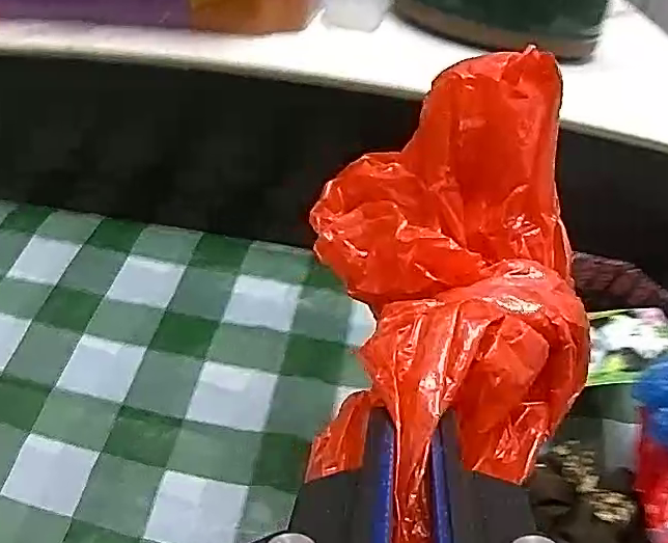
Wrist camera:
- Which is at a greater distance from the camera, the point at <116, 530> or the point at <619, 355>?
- the point at <619, 355>
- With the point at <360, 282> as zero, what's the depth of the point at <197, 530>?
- about 5.3 cm
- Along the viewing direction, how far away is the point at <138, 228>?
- about 33.9 cm
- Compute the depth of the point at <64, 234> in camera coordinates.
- about 33.0 cm
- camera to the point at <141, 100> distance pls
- about 30.4 cm
